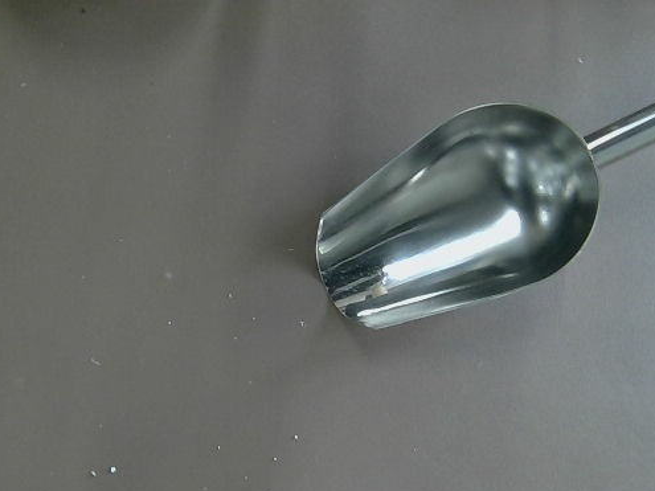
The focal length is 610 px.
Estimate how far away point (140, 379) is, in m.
0.343
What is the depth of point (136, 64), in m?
0.368
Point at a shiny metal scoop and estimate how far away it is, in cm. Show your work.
Position in the image: (463, 212)
Opposite edges: (497, 104), (560, 268)
Apparent size = sqrt((560 - 497)^2 + (268 - 104)^2) = 176 px
Real size: about 9.0 cm
Depth = focal length * real size / apparent size = 610 * 9.0 / 176 = 31.2 cm
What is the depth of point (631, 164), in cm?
34.9
